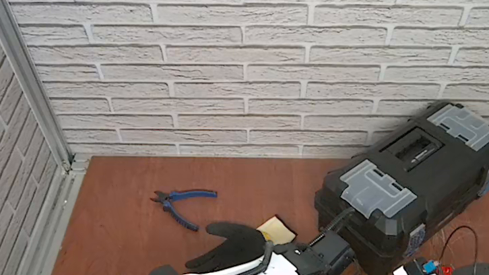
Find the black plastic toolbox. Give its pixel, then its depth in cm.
(437, 158), 99.8 cm
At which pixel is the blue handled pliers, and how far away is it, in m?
(167, 200), 1.125 m
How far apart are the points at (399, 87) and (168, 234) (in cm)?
62.4
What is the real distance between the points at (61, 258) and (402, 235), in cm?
71.2
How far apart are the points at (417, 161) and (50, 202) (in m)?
0.866
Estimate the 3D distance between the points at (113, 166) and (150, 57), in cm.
30.7
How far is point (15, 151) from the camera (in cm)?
104.1
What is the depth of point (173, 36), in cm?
101.6
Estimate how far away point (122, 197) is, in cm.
115.4
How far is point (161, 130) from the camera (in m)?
1.207
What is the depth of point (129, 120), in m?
1.185
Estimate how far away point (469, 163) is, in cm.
99.7
